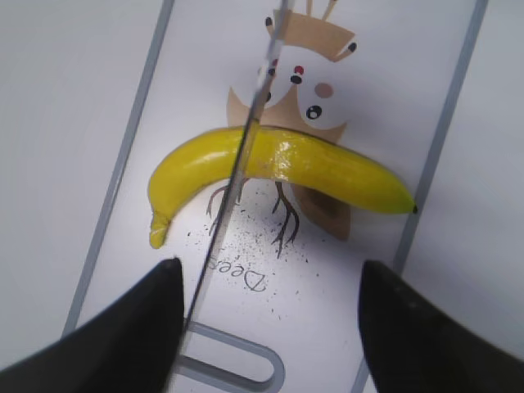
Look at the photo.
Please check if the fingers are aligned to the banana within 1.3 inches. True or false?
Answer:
true
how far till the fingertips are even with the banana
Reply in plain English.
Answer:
Along the gripper's pointing direction, the banana lies ahead of the fingertips by 5.9 inches.
